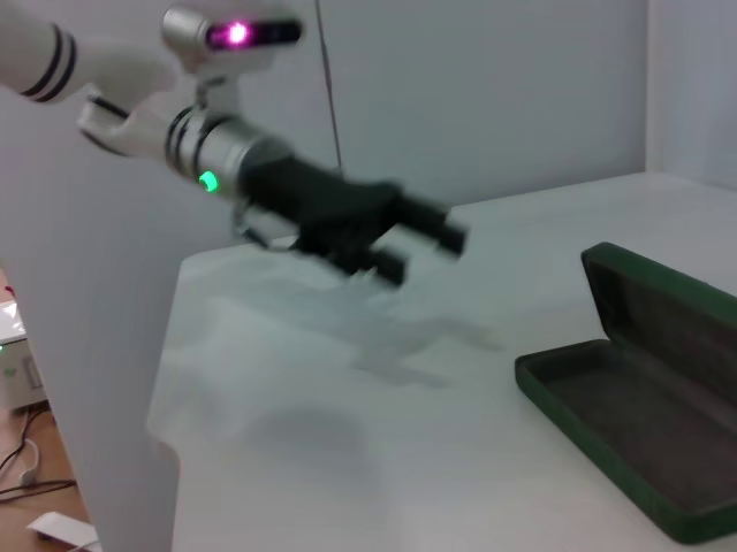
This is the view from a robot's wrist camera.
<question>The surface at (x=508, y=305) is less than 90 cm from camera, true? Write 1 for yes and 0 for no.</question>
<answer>1</answer>
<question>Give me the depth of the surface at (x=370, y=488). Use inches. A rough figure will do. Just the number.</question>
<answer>15</answer>
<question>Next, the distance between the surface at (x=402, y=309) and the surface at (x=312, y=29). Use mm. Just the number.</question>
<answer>380</answer>
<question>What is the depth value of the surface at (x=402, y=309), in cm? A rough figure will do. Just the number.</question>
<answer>60</answer>
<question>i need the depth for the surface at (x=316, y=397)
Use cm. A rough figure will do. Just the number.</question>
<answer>48</answer>
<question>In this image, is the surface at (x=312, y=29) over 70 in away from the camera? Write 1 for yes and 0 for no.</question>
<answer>0</answer>
